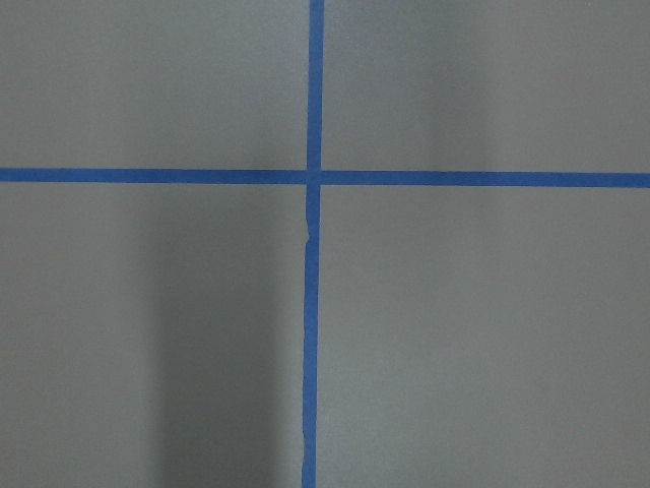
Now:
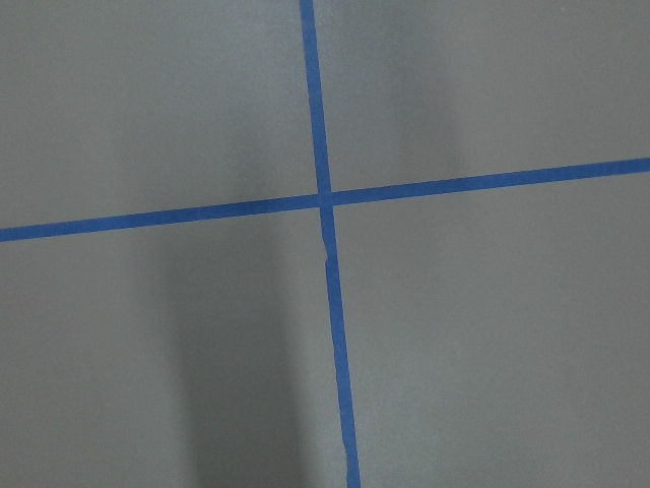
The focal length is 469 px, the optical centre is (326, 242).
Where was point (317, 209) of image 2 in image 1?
[303, 186]
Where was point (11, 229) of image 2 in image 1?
out of view
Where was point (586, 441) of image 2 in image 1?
[553, 459]
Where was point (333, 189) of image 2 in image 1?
[323, 167]
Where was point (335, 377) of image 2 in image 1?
[302, 364]
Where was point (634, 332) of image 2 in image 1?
[617, 354]
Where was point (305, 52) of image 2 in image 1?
[310, 16]
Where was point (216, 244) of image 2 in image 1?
[193, 210]
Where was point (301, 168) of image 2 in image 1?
[291, 140]
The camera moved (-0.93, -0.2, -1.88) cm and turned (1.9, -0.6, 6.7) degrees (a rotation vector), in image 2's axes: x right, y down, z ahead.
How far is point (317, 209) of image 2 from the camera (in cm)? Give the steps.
Same point in image 1: (303, 186)
Lens distortion: small
Corrected for the turn = (303, 186) rotated by (-1.9, 0.6, -6.7) degrees = (303, 204)
Shift in x = 303 - 317 = -14 px
Pixels from centre = 303 - 326 = -23 px
Depth = (focal length × move right - pixels from centre × move ahead) / shift = (469 × (-0.93) - (-23) × (-1.88)) / (-14) = (-436.17 - 43.24) / (-14) = -479.41 / (-14) = 34.2 cm
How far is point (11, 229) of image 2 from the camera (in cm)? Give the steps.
Same point in image 1: out of view, so can't triangulate
Estimated depth ≈ 36.0 cm
